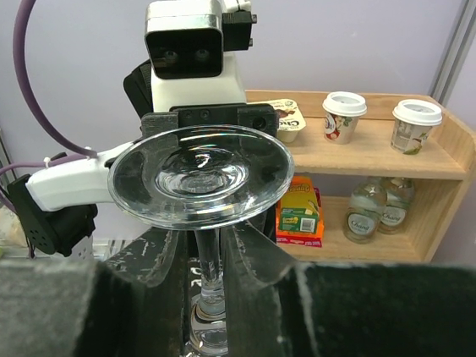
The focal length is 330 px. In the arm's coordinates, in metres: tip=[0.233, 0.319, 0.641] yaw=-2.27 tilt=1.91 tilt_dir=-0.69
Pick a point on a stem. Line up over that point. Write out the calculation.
Stem: at (214, 272)
Going straight down, the gripper lands at: (204, 205)
Error right in the image ≈ 0.005 m
Error up in the image ≈ -0.017 m
Image right, in the arm's axes = (cos(yaw), sin(yaw)) = (cos(-2.27), sin(-2.27)) = (-0.644, -0.765)
Image up, in the arm's axes = (-sin(yaw), cos(yaw)) = (0.765, -0.644)
Move = error right × image right + error up × image up = 0.005 × (-0.644, -0.765) + (-0.017) × (0.765, -0.644) = (-0.016, 0.007) m
Goal = tip + move = (0.233, 0.319) + (-0.016, 0.007) = (0.217, 0.326) m
Distance to move = √((-0.016)² + 0.007²) = 0.017 m
Lined up before the move (within 0.02 m)? 0.017 < 0.02, so yes
